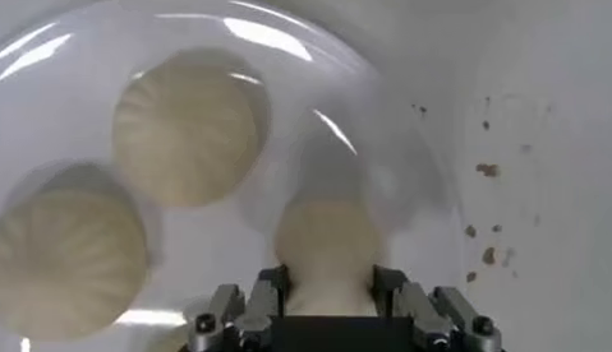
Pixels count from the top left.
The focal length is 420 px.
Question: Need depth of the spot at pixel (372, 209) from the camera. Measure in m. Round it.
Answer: 0.27m

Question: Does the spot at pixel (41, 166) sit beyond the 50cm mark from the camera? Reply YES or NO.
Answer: NO

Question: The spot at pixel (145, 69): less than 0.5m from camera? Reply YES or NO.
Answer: YES

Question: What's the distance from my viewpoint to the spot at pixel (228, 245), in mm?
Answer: 260mm

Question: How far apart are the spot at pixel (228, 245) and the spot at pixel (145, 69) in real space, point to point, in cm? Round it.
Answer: 12cm

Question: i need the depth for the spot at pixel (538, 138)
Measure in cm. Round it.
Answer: 29cm

